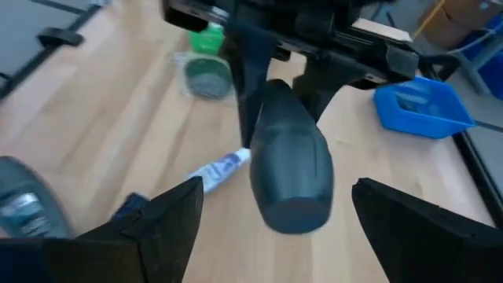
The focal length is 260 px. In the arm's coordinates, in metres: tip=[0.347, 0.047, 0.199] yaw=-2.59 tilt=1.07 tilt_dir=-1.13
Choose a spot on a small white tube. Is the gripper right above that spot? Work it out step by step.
Small white tube: pixel (215, 172)
Spot straight below the gripper: (278, 187)
Offset right in the picture ≈ -0.024 m
Offset up in the picture ≈ 0.120 m
Picture right, in the arm's axes = (cos(yaw), sin(yaw)) = (cos(-2.59), sin(-2.59)) = (-0.852, -0.524)
Picture up, in the arm's axes = (-sin(yaw), cos(yaw)) = (0.524, -0.852)
Move = offset right × picture right + offset up × picture up = -0.024 × (-0.852, -0.524) + 0.120 × (0.524, -0.852) = (0.083, -0.090) m
New position = tip + move = (0.347, 0.047) + (0.083, -0.090) = (0.430, -0.043) m
Distance to move = √(0.083² + (-0.090)²) = 0.122 m
Lined up (within 0.02 m)? 0.122 ≥ 0.02, so no
